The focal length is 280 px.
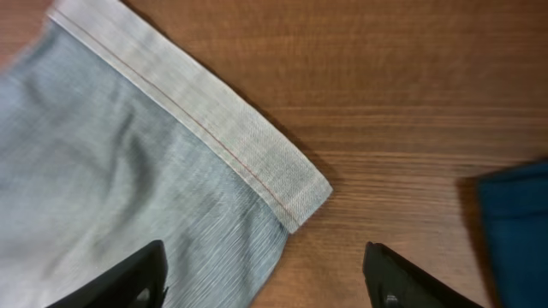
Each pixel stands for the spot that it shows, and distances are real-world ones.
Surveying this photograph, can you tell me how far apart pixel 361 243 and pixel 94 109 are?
18.0cm

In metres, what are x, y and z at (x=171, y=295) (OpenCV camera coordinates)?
(-0.057, 0.081, 0.157)

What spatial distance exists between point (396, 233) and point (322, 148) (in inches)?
2.44

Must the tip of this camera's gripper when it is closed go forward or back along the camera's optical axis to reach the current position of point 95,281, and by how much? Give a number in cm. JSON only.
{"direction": "back", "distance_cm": 3.0}

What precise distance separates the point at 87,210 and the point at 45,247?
0.033 metres

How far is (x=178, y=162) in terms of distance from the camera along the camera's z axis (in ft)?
0.543

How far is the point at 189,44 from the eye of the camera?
17.3 centimetres

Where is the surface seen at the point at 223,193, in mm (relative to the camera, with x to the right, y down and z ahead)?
(-28, 24, 162)

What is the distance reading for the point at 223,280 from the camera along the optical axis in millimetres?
156

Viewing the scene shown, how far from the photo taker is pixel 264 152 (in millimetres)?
162

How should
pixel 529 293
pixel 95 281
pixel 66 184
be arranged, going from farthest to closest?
pixel 66 184 > pixel 529 293 > pixel 95 281

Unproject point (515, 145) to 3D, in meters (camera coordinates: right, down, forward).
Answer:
(0.136, -0.004, 0.153)

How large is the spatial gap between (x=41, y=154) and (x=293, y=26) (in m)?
0.176

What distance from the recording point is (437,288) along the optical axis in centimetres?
6.2

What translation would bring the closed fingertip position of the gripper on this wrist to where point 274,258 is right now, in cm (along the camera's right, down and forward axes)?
(0.2, 2.5, 6.1)

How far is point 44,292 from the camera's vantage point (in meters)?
0.163

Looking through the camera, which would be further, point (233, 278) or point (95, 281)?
point (233, 278)

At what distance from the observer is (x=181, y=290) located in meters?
0.157

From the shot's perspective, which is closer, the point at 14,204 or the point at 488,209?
the point at 488,209

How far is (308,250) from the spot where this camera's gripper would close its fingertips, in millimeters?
67

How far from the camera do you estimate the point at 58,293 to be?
0.532 feet

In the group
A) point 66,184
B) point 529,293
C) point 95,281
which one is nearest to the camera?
point 95,281

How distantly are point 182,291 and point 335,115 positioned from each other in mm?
133

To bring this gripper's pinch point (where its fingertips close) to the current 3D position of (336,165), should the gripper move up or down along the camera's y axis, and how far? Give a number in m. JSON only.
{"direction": "up", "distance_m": 0.028}

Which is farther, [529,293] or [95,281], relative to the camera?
[529,293]

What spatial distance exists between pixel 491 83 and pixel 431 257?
0.105 m

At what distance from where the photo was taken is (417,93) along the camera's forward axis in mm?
160
